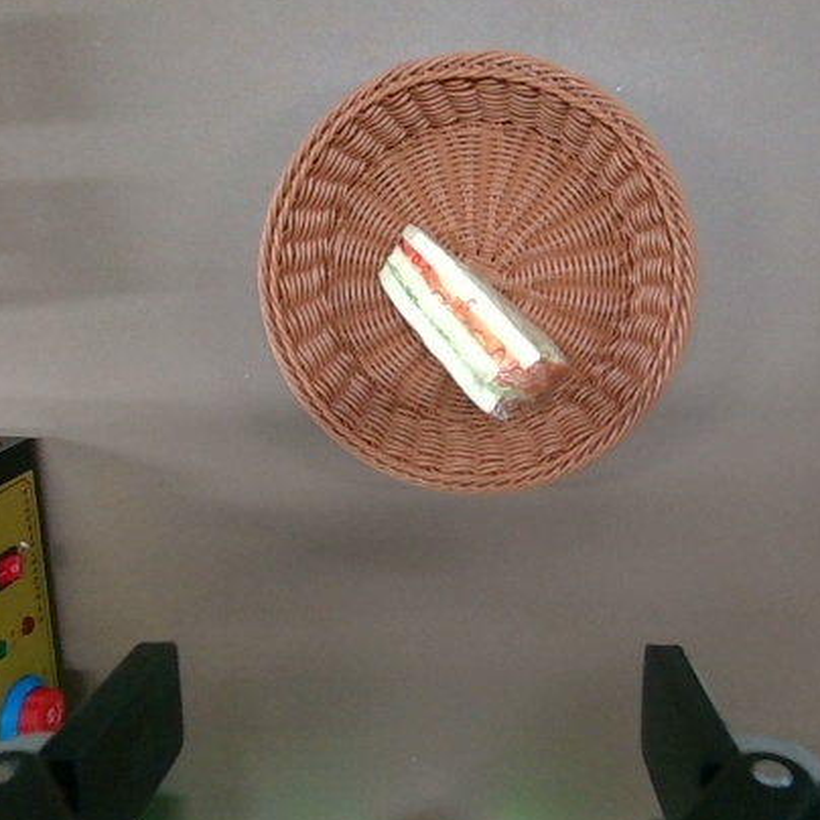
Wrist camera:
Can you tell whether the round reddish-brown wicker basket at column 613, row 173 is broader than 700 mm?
No
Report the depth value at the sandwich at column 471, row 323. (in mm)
Approximately 486 mm
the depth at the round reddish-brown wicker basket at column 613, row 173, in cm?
Approximately 53.0 cm
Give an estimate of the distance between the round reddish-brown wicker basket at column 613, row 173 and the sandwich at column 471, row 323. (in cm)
Approximately 15.0 cm
